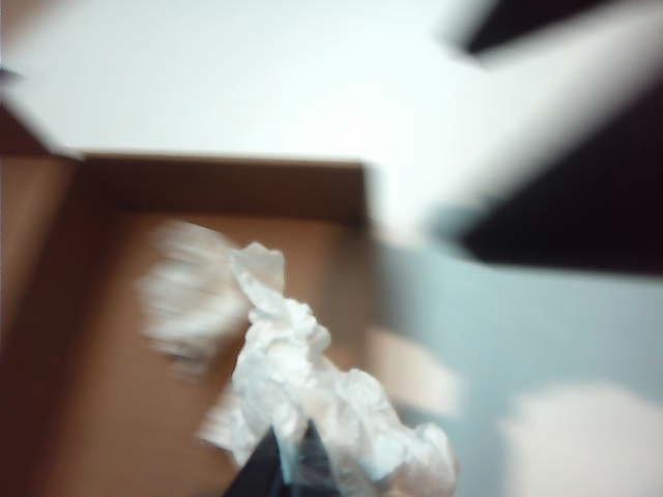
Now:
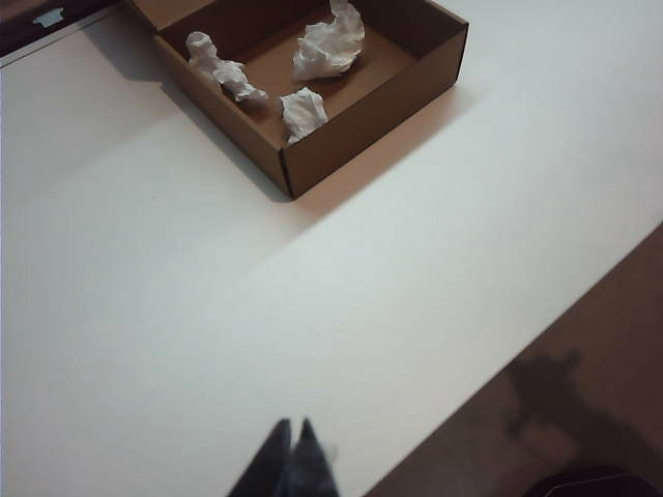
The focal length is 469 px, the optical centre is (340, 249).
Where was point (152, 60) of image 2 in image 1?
out of view
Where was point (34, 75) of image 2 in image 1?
out of view
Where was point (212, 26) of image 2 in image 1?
out of view
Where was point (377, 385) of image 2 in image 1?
out of view
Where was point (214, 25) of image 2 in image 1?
out of view
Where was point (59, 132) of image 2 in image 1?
out of view
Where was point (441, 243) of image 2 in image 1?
out of view
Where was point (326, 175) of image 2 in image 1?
out of view
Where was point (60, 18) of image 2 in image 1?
out of view
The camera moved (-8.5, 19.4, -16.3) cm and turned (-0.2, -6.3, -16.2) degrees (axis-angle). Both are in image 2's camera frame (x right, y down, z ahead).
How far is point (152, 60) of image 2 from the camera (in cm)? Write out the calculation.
In image 1: out of view, so can't triangulate
Depth: about 48.6 cm
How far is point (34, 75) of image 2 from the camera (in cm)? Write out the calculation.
In image 1: out of view, so can't triangulate
Depth: about 48.4 cm
